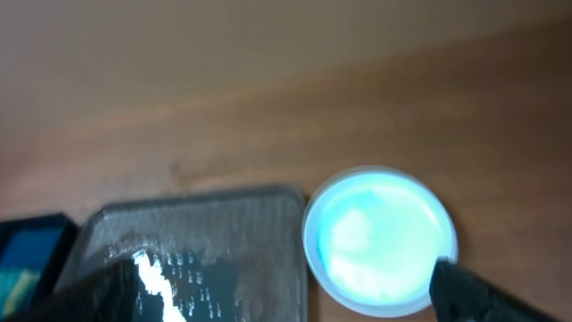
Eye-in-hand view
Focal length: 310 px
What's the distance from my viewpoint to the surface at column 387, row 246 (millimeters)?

About 396 millimeters.

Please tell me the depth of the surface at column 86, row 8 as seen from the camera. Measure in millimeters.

About 522 millimeters.

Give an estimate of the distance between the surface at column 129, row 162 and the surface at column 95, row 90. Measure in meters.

About 0.195 meters.

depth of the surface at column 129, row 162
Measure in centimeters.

About 62.7 centimeters.

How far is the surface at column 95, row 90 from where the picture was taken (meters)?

About 0.671 meters.

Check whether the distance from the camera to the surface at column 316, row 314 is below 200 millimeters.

Nope.

